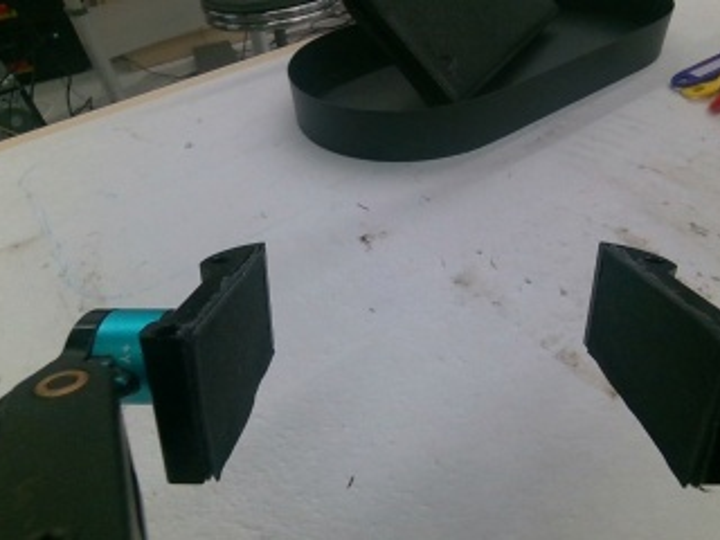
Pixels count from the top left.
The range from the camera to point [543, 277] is 7.6 inches.
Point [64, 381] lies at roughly 2.7 inches from the camera.
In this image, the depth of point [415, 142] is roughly 10.3 inches.
